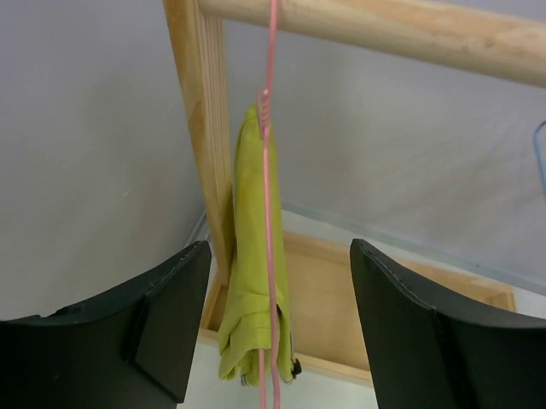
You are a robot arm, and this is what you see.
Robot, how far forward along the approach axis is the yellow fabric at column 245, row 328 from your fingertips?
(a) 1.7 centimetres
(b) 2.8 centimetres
b

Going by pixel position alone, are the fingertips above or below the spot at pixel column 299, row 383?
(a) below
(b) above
b

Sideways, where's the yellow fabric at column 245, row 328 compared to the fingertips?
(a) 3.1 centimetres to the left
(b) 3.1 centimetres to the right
a

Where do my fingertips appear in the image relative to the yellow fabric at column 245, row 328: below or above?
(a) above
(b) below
a

